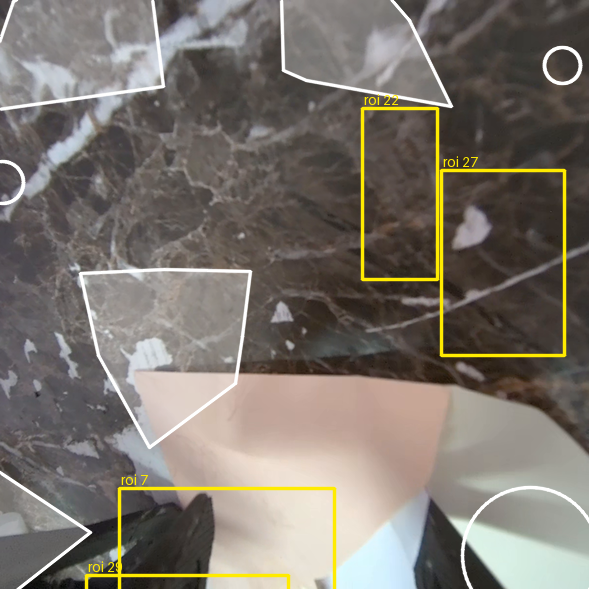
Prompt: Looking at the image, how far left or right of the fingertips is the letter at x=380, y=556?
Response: right 2.5 centimetres

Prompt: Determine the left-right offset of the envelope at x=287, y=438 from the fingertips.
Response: left 0.5 centimetres

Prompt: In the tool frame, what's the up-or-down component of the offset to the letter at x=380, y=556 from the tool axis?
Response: down 3.4 centimetres

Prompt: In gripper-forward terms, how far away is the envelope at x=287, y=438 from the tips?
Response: roughly 1.5 centimetres

